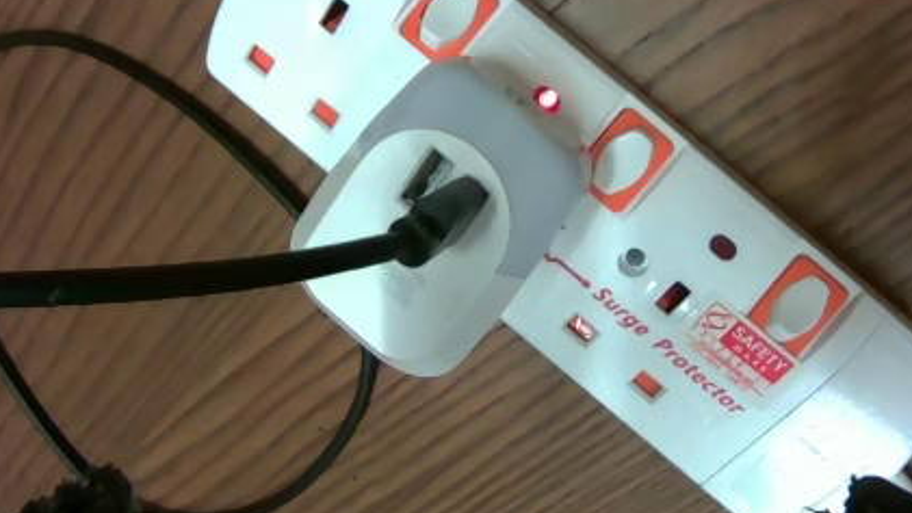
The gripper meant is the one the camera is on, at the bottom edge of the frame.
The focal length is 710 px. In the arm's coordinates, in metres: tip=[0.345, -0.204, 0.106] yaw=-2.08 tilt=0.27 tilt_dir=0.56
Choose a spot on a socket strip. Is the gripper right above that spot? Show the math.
Socket strip: pixel (689, 308)
Going straight down, the gripper lands at: (586, 291)
Error right in the picture ≈ 0.025 m
Error up in the picture ≈ -0.002 m
Picture right, in the arm's axes = (cos(yaw), sin(yaw)) = (cos(-2.08), sin(-2.08)) = (-0.487, -0.873)
Picture up, in the arm's axes = (-sin(yaw), cos(yaw)) = (0.873, -0.487)
Move = error right · picture right + error up · picture up = 0.025 · (-0.487, -0.873) + (-0.002) · (0.873, -0.487) = (-0.014, -0.021) m
New position = tip + move = (0.345, -0.204) + (-0.014, -0.021) = (0.331, -0.225) m
Length of the move = √((-0.014)² + (-0.021)²) = 0.025 m
Lined up (within 0.02 m)? 0.025 ≥ 0.02, so no
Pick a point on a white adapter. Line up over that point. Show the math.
White adapter: pixel (449, 133)
Going straight down, the gripper lands at: (586, 291)
Error right in the picture ≈ -0.025 m
Error up in the picture ≈ 0.042 m
Picture right, in the arm's axes = (cos(yaw), sin(yaw)) = (cos(-2.08), sin(-2.08)) = (-0.487, -0.873)
Picture up, in the arm's axes = (-sin(yaw), cos(yaw)) = (0.873, -0.487)
Move = error right · picture right + error up · picture up = -0.025 · (-0.487, -0.873) + 0.042 · (0.873, -0.487) = (0.049, 0.001) m
New position = tip + move = (0.345, -0.204) + (0.049, 0.001) = (0.394, -0.203) m
Length of the move = √(0.049² + 0.001²) = 0.049 m
Lined up before the move (within 0.02 m)? 0.049 ≥ 0.02, so no
